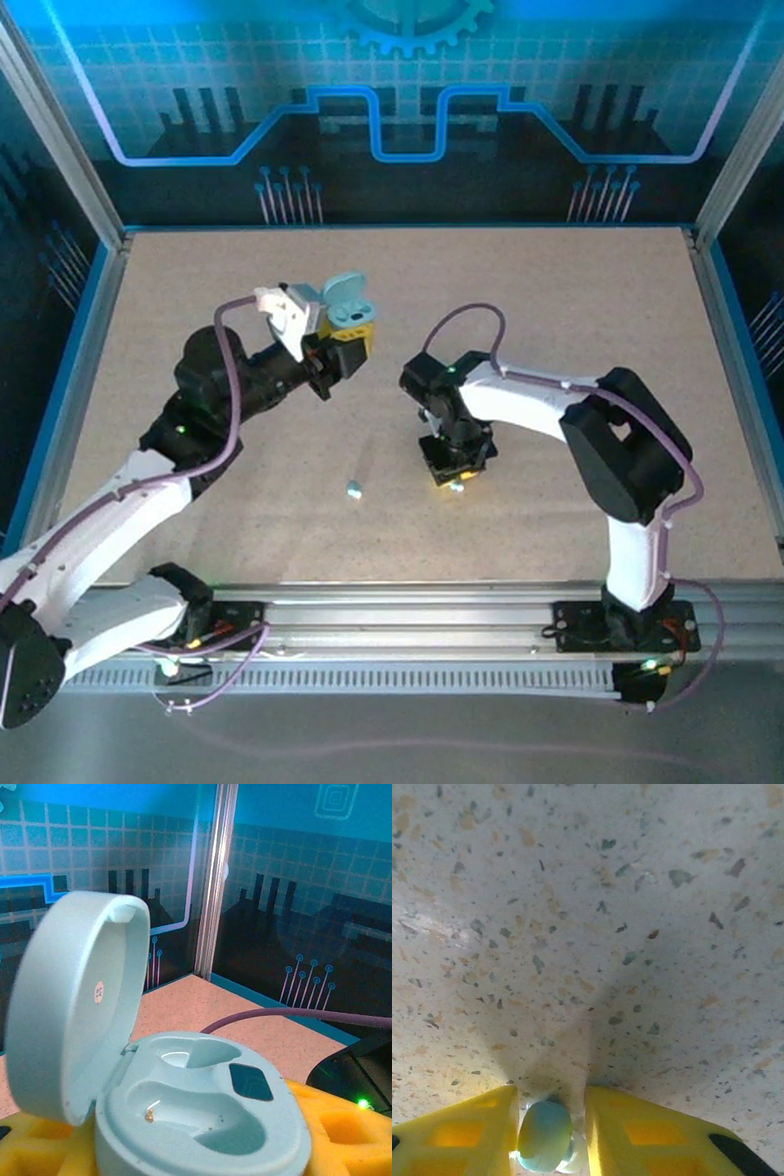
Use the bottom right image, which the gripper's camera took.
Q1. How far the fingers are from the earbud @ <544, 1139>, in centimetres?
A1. 1.2 cm.

